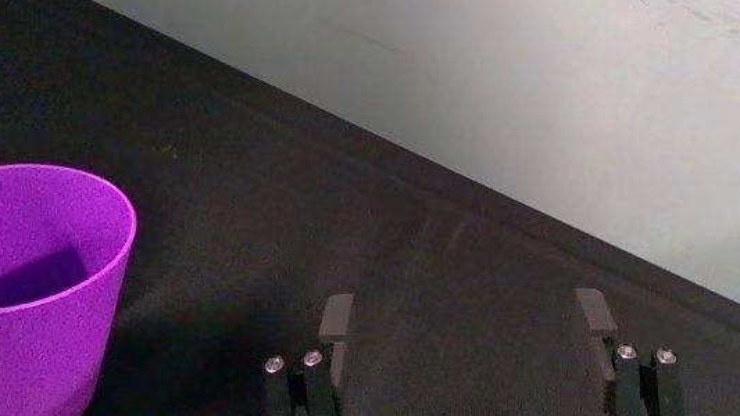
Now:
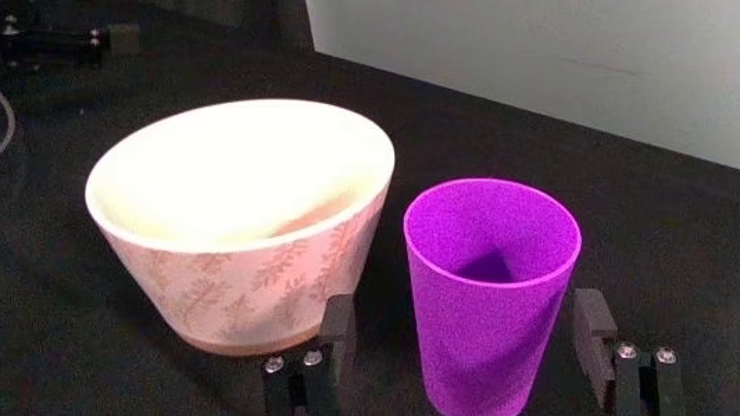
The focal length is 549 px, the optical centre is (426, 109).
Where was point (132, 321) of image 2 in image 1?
out of view
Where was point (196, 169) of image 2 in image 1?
out of view
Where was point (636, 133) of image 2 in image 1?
[391, 110]
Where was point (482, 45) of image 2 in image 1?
out of view
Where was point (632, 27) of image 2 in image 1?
[399, 5]
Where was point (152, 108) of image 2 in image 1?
out of view
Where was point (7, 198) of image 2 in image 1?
out of view
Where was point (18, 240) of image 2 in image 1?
out of view
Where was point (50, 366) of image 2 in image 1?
out of view
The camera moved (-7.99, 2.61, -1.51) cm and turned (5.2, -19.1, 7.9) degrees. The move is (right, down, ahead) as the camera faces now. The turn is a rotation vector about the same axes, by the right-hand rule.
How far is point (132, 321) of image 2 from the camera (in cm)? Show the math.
In image 1: out of view, so can't triangulate
Depth by eye ≈ 25.7 cm
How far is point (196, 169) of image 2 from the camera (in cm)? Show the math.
In image 1: out of view, so can't triangulate
Depth by eye ≈ 28.7 cm
